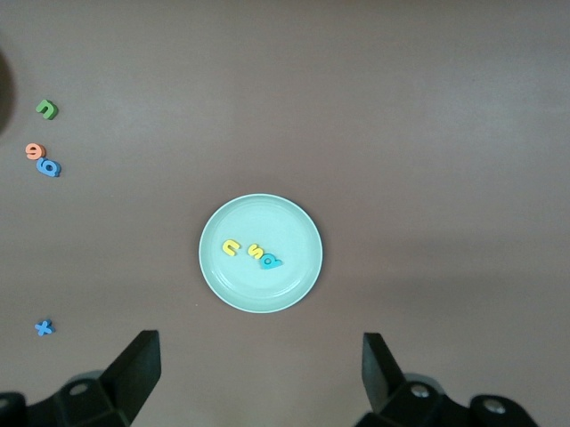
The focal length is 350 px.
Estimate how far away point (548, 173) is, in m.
0.556
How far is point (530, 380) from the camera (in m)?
0.611
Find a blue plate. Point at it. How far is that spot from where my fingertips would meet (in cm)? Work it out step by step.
Where the fingertips would meet: at (264, 340), depth ≈ 16.4 cm
Blue plate: at (268, 284), depth ≈ 58.3 cm
Forward = object depth - fingertip depth = 58.3 - 16.4 = 41.9 cm
Right of the fingertips ≈ -2.1 cm
Down from the fingertips ≈ 5.7 cm
Distance = sqrt(forward^2 + right^2 + down^2) = sqrt(41.9^2 + (-2.1)^2 + 5.7^2) = 42.3 cm
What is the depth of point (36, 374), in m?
0.618
